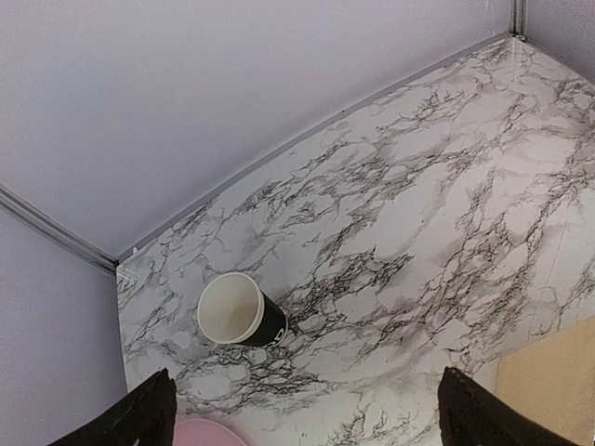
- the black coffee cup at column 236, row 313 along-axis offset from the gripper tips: 0.217 m
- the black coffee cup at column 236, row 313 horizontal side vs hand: Left
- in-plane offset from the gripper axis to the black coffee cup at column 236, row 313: 0.079 m left / 0.149 m down
